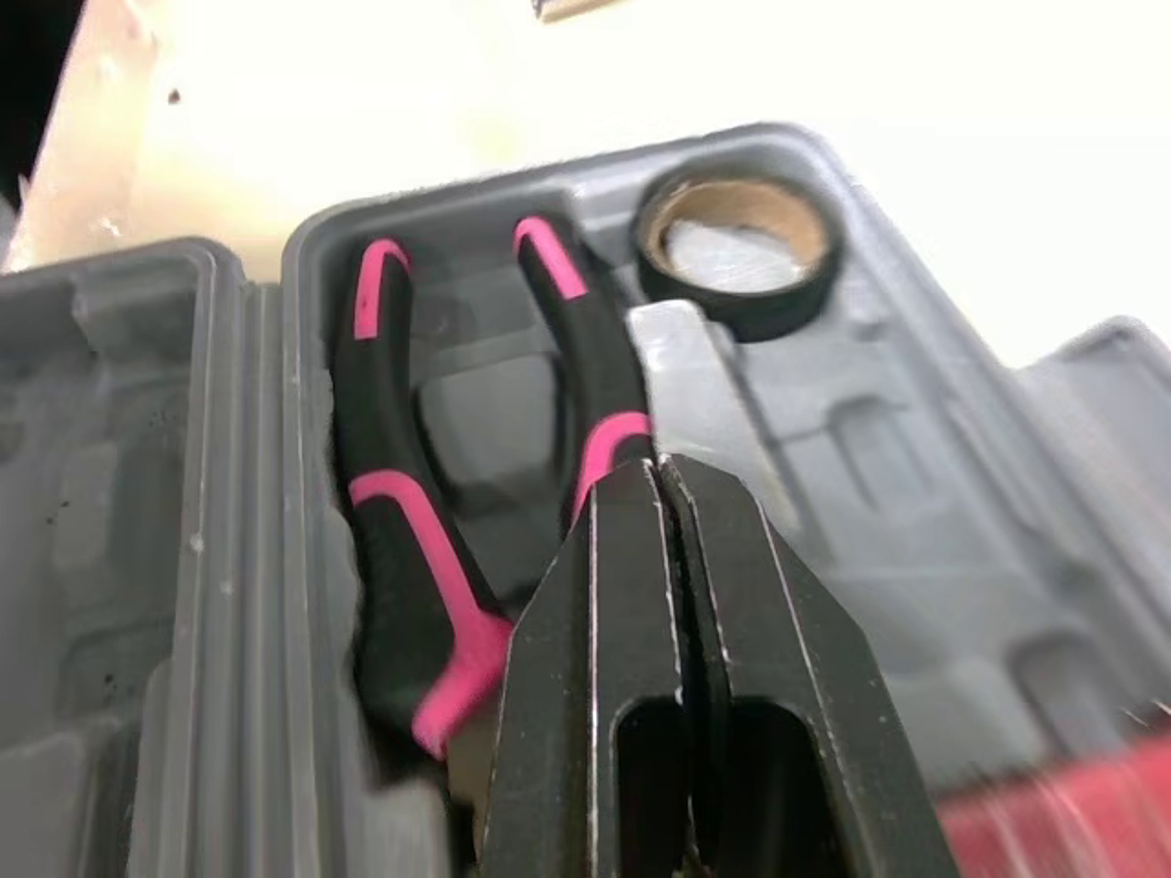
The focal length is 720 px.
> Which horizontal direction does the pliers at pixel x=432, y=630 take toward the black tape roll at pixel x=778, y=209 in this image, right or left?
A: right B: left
A
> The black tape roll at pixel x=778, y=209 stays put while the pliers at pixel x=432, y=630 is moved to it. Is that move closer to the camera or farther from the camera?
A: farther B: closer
A
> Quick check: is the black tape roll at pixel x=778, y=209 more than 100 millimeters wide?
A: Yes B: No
B
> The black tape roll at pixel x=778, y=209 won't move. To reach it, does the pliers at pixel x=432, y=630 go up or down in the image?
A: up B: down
A
